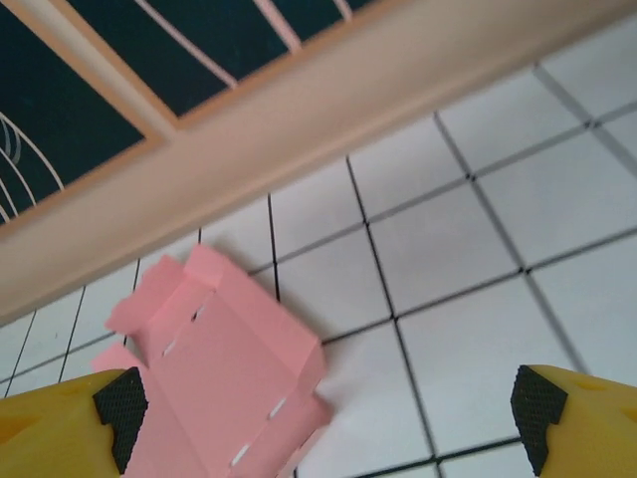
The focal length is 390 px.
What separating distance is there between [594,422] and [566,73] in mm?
382

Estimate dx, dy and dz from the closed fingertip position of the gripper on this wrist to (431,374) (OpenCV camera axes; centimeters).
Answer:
(7.6, 5.7, 17.8)

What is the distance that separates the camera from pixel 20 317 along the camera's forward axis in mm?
574

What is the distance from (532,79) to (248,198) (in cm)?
31.9

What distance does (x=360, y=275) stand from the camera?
1.115 feet

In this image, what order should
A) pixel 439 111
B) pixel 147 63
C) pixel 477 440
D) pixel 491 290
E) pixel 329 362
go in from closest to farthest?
pixel 477 440 < pixel 491 290 < pixel 329 362 < pixel 147 63 < pixel 439 111

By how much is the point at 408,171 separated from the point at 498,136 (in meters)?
0.083

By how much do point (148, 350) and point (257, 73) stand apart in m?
0.305

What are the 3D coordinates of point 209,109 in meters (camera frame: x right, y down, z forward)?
(-0.112, -0.139, 0.405)

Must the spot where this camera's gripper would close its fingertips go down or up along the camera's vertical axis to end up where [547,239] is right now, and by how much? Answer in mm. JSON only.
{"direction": "up", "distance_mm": 37}

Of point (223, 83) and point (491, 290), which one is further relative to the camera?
point (223, 83)

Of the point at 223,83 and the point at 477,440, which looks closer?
the point at 477,440

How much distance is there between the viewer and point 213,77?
0.381m

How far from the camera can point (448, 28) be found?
37.2 cm

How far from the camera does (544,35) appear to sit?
38.1 cm

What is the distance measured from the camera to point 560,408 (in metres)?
0.076

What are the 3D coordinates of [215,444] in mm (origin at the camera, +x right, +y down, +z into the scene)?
(-84, 164, 319)

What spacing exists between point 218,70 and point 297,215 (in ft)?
0.527

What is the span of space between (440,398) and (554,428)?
0.197 meters

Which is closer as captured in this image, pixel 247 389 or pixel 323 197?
pixel 247 389

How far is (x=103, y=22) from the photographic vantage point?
332mm

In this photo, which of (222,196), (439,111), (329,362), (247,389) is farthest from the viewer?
(222,196)

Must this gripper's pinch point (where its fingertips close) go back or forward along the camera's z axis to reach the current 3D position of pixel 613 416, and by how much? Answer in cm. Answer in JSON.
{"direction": "back", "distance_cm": 2.8}

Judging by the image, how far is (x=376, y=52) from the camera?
382 mm

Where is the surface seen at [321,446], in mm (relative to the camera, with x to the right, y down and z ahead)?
(3, 145, 279)

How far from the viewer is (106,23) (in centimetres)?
33.3

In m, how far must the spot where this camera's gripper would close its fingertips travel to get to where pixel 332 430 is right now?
0.214
